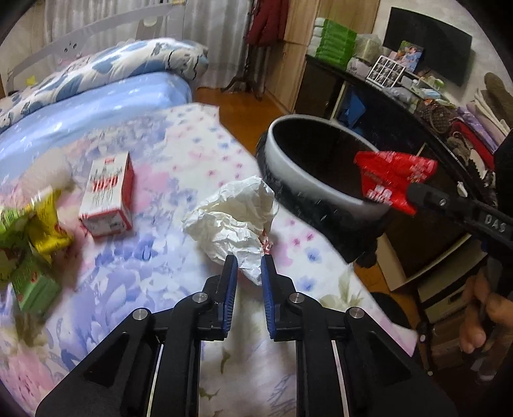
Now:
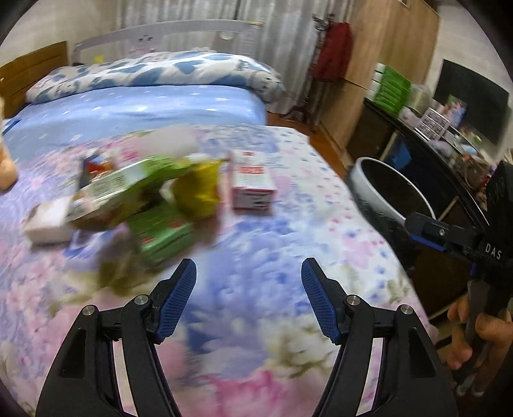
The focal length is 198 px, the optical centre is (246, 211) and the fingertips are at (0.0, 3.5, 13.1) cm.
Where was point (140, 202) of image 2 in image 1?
[11, 260]
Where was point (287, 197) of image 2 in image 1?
[159, 203]
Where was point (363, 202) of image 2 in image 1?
[277, 181]
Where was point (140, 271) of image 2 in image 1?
[34, 323]
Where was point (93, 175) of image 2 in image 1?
out of view
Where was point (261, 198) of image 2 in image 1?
[113, 219]
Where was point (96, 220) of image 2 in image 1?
out of view
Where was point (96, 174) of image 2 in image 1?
out of view
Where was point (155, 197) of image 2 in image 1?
[21, 250]
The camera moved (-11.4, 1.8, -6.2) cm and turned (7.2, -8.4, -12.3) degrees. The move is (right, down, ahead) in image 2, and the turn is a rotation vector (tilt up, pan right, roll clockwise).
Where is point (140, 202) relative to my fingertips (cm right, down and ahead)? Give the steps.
In image 1: (11, 260)
Lens distortion: too large to triangulate
Depth ≈ 16.3 cm
Right of the camera ≈ -9.8 cm
Down from the camera ≈ -0.8 cm
From the fingertips = (right, down, depth) - fingertips = (-9.8, -0.8, 16.3) - (0.0, 3.5, 13.1) = (-9.8, -4.3, 3.2) cm
Between the fingers? no
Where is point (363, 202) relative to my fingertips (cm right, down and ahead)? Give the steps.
In image 1: (277, 181)
Lens distortion: too large to triangulate
Depth ≈ 26.7 cm
Right of the camera ≈ 18.0 cm
Down from the camera ≈ -1.3 cm
From the fingertips = (right, down, depth) - fingertips = (18.0, -1.3, 26.7) - (0.0, 3.5, 13.1) = (18.0, -4.8, 13.6) cm
Between the fingers? no
